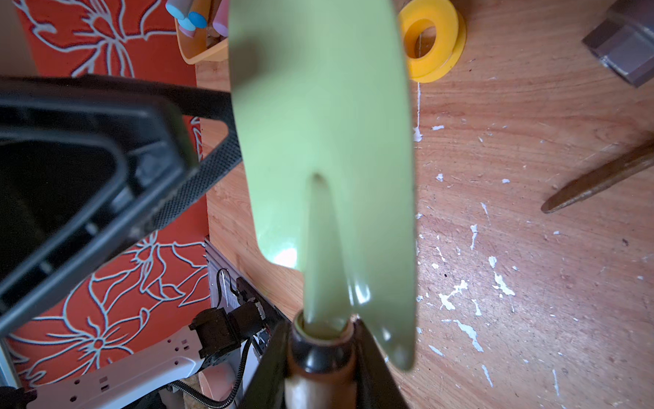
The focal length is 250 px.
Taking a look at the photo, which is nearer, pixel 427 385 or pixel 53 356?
pixel 427 385

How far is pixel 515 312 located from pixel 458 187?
4.25 inches

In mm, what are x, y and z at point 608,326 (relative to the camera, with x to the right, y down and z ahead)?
(195, 79, 181)

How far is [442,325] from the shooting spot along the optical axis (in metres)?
0.266

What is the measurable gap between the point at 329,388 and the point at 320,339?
0.010m

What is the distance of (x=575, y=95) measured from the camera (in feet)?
0.544

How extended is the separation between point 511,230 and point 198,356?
0.473m

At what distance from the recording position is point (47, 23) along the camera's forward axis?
1.406 feet

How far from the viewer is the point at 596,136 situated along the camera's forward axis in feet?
0.537

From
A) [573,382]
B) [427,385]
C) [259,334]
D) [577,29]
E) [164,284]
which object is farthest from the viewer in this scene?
[164,284]

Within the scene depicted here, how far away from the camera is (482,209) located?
0.218 m

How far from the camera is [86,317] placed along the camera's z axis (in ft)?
1.947

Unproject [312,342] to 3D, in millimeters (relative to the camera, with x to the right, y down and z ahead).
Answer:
(-4, 33, 64)

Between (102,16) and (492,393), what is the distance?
0.836 m

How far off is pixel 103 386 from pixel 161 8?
67.8 centimetres

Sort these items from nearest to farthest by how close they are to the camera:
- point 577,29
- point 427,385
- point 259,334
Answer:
point 577,29
point 427,385
point 259,334

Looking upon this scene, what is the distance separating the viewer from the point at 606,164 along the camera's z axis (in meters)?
0.163

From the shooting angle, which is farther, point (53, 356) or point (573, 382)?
point (53, 356)

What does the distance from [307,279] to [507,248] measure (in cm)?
20.9

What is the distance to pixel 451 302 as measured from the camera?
10.01 inches

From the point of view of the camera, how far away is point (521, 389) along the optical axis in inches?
8.95

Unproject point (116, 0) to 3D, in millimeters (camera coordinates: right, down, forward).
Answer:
(-434, -392, 483)

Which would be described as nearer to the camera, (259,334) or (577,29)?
(577,29)
